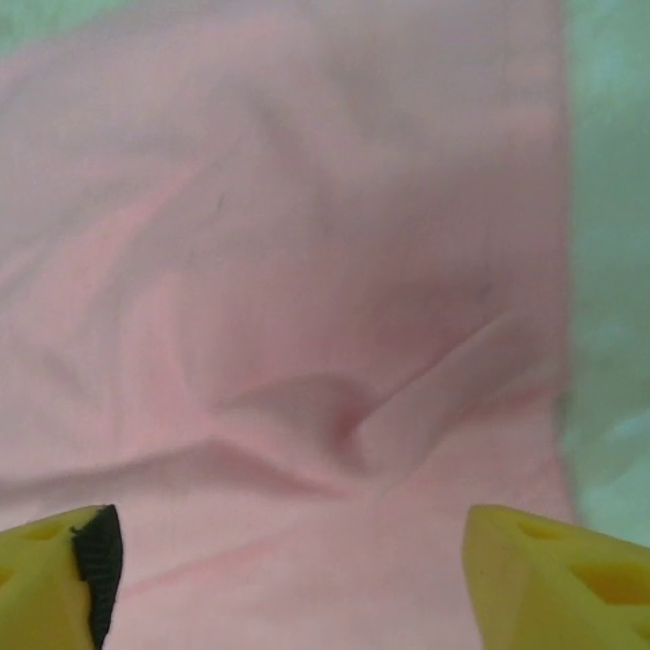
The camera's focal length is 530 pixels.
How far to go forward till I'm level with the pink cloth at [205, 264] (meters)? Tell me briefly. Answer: 0.158 metres along the approach axis.
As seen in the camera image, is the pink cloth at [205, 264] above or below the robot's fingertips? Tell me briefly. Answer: In the camera image, the pink cloth at [205, 264] is above the robot's fingertips.
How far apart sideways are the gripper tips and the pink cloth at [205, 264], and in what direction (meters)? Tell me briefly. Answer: About 0.037 metres left, I think.
